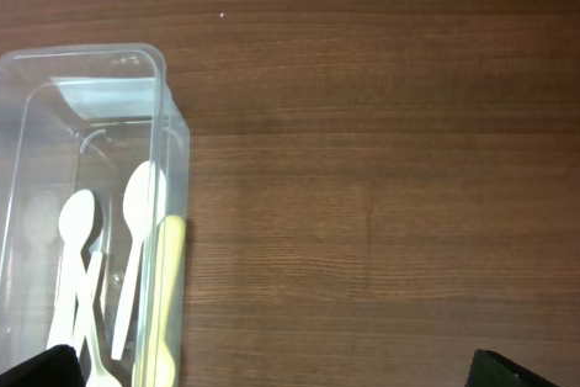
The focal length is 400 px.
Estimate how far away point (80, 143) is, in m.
0.38
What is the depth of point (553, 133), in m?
0.34
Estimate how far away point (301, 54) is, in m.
0.38
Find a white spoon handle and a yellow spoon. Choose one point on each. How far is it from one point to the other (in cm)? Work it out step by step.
White spoon handle: at (117, 351), depth ≈ 33.3 cm
Yellow spoon: at (160, 364), depth ≈ 31.9 cm
Gap in the image plane ≈ 4.0 cm
Depth gap = 33.3 - 31.9 = 1.4 cm
Straight-line distance = √(gap in the image plane² + depth gap²) = √(4.0² + 1.4²) = 4.2 cm
